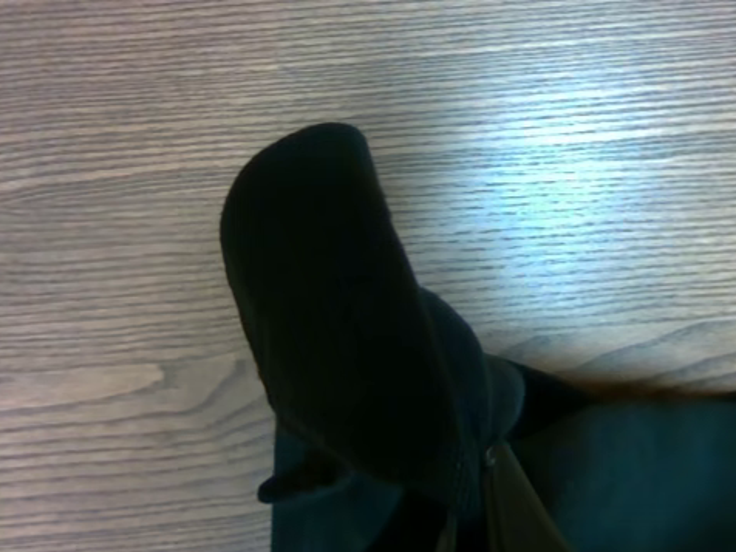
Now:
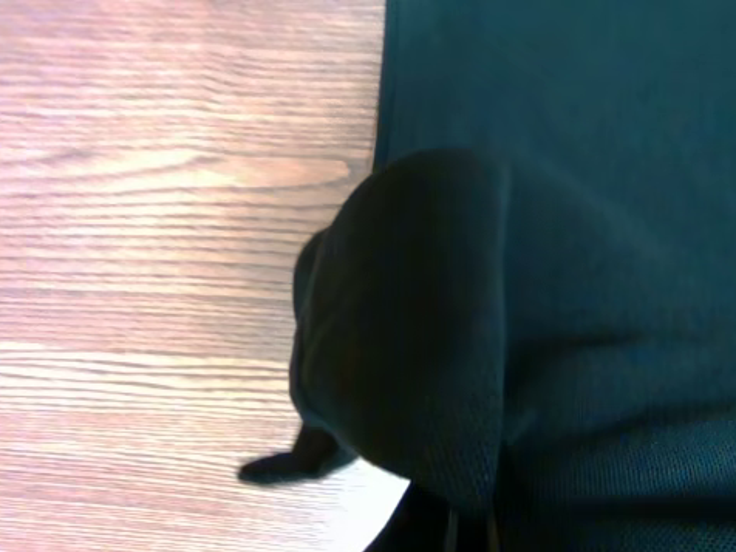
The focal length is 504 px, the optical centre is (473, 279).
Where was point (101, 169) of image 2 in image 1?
out of view
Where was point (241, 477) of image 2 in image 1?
out of view
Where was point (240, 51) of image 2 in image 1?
[13, 257]
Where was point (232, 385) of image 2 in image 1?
out of view
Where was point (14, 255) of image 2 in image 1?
out of view
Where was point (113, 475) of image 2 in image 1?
out of view
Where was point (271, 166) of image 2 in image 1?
[68, 379]
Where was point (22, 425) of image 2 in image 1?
out of view
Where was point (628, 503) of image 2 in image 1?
out of view
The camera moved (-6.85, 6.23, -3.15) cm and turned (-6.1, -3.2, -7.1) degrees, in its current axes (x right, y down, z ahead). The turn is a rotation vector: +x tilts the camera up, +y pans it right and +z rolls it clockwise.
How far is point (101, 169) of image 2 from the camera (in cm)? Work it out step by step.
Same point in image 1: out of view, so can't triangulate
Depth ≈ 28.5 cm
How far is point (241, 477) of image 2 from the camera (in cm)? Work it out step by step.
Same point in image 1: out of view, so can't triangulate
Depth ≈ 33.3 cm
